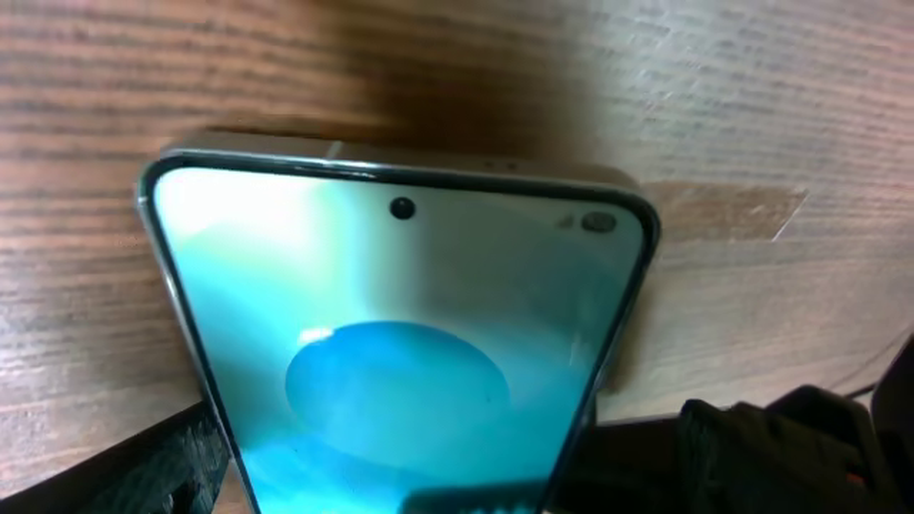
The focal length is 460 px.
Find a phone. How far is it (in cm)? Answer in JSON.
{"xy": [404, 286], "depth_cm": 7.0}
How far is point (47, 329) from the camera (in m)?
0.073
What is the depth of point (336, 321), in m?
0.074
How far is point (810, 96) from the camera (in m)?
0.107
